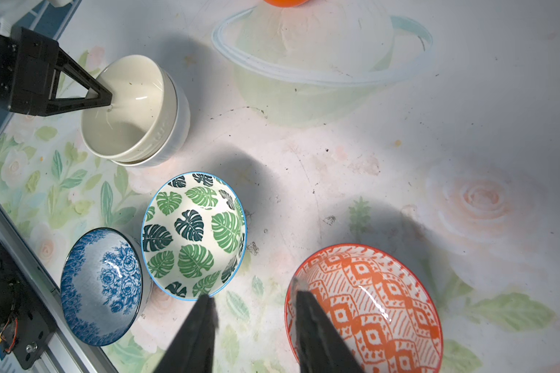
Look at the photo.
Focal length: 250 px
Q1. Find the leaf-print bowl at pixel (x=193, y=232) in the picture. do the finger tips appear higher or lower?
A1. Lower.

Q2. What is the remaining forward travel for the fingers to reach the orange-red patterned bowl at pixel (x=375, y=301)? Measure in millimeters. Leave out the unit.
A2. 94

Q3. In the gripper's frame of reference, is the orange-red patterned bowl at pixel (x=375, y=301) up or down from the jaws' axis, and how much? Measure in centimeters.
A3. 13.0 down

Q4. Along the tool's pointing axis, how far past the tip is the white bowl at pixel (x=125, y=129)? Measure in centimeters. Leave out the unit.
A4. 22.7

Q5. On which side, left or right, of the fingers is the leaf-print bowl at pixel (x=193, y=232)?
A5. left

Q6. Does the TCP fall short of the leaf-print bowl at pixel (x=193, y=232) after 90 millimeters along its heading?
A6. Yes.

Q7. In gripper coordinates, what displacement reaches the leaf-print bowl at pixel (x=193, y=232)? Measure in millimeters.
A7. 69 to the left; 120 down; 170 forward

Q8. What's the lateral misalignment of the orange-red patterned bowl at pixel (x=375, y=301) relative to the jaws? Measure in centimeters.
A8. 12.1 to the right

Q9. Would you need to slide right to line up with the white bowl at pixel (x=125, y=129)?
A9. No.

